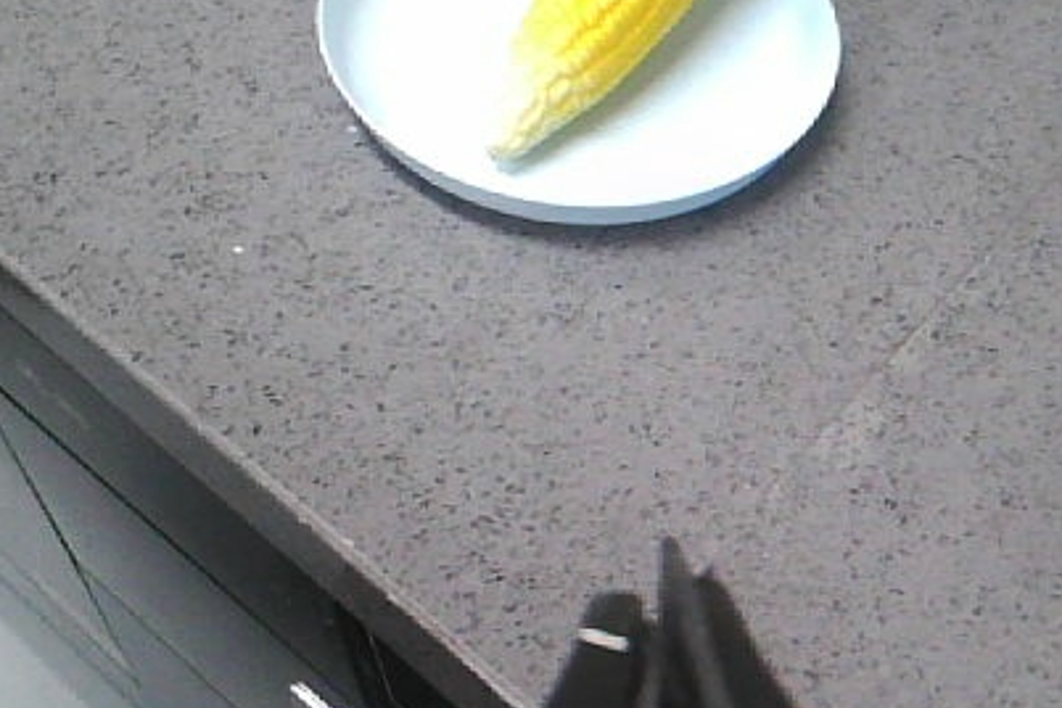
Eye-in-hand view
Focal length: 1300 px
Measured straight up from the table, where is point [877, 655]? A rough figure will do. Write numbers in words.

Zero centimetres.

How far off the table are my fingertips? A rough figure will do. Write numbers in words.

Twenty-one centimetres.

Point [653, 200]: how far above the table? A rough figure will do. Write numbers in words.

Two centimetres.

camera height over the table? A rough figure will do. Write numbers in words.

Thirty-two centimetres.

